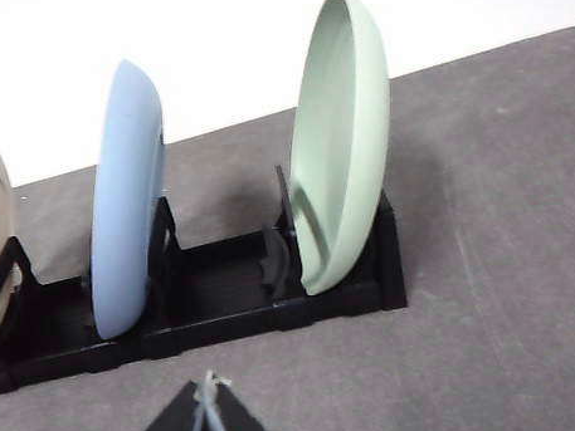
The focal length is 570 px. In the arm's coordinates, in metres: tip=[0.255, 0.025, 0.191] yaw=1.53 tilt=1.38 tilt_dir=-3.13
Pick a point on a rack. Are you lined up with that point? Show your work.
Rack: at (126, 329)
Going straight down, the gripper lands: below the picture
Error right in the picture ~ -0.095 m
Error up in the picture ~ 0.215 m
Picture right, in the arm's axes = (cos(yaw), sin(yaw)) = (cos(1.53), sin(1.53)) = (0.041, 0.999)
Picture up, in the arm's axes = (-sin(yaw), cos(yaw)) = (-0.999, 0.041)
Move = error right * picture right + error up * picture up = -0.095 * (0.041, 0.999) + 0.215 * (-0.999, 0.041) = (-0.219, -0.086) m
Goal = tip + move = (0.255, 0.025) + (-0.219, -0.086) = (0.036, -0.061) m
Distance to move = sqrt((-0.219)**2 + (-0.086)**2) = 0.235 m
Lined up (within 0.02 m)? 0.235 >= 0.02, so no
